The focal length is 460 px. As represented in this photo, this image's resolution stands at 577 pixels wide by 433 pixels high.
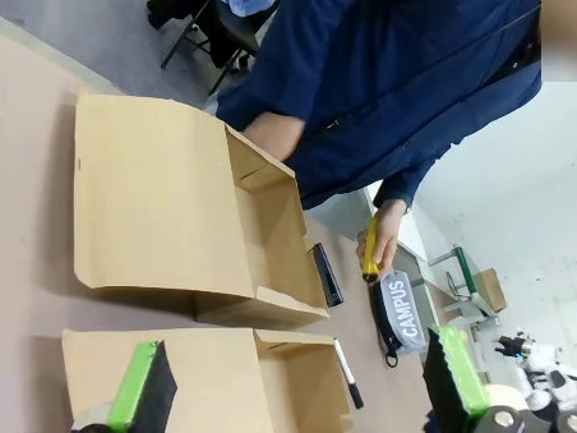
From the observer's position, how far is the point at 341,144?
0.868 meters

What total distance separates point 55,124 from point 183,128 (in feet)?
0.474

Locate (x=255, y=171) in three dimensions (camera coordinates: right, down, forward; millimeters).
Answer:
(-48, -66, 685)

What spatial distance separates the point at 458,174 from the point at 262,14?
1.947 m

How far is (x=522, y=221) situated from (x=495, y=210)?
257 millimetres

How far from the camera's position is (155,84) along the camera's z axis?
201.9cm

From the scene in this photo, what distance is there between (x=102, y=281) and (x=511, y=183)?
3.611 m

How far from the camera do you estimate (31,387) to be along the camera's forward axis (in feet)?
1.010

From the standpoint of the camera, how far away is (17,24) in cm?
137.0

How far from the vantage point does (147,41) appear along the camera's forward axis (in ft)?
6.829

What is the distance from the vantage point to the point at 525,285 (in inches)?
124.36

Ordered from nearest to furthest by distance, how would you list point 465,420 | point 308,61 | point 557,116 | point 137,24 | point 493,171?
point 465,420, point 308,61, point 137,24, point 557,116, point 493,171

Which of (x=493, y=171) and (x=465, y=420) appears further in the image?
(x=493, y=171)

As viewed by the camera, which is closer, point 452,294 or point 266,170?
point 266,170

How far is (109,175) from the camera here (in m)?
0.425

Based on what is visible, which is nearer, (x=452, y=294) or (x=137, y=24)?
(x=137, y=24)

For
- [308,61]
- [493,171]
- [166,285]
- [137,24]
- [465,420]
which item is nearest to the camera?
[465,420]

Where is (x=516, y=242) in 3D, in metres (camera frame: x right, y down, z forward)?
(1.787, 0.200, 3.334)

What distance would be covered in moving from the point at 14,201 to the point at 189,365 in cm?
21.4

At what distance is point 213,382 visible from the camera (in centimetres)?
39.4

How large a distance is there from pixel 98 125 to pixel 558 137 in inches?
135.50

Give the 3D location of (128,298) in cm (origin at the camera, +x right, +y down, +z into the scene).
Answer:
(-16.1, 8.2, 44.2)

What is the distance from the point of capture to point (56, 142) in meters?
0.431
